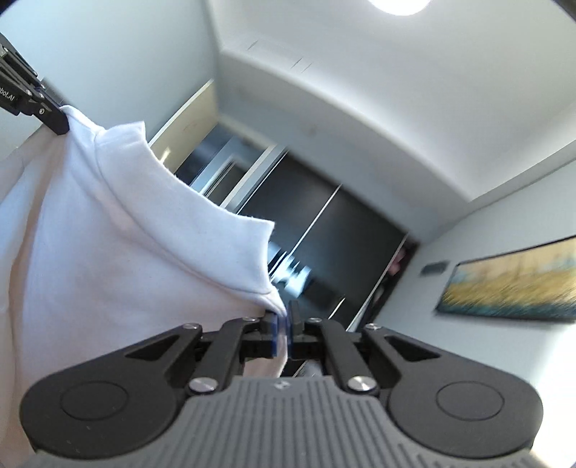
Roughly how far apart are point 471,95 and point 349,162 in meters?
1.38

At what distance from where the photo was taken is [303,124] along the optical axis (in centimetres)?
241.1

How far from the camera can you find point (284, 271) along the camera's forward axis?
2672 millimetres

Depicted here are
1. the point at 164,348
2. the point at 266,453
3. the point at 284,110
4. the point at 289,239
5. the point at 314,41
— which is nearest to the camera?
the point at 266,453

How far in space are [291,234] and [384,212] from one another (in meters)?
1.04

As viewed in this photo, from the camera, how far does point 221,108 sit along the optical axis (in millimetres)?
2923

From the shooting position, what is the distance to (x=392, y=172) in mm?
2187

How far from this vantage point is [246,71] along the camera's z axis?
214.1 cm

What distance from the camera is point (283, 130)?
105.50 inches

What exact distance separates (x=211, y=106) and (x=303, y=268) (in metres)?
1.96

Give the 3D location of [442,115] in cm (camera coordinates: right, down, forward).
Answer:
(115.3, -92.3, 156.2)

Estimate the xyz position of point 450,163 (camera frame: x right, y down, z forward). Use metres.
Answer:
(1.319, -0.625, 1.785)

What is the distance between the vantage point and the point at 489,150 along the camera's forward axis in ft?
4.84

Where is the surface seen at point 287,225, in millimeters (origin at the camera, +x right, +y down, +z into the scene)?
(38, -176, 2752)

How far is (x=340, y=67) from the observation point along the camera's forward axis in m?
1.78

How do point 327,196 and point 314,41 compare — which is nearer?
point 314,41

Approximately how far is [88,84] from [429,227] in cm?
320.9

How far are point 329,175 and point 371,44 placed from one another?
154.9cm

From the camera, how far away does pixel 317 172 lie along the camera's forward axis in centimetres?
285.8

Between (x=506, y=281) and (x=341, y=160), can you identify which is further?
(x=341, y=160)

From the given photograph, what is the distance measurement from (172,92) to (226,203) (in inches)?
50.08

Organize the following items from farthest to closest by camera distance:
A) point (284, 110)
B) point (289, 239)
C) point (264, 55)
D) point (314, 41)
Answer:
point (289, 239) → point (284, 110) → point (264, 55) → point (314, 41)

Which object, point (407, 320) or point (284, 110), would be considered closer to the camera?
point (407, 320)
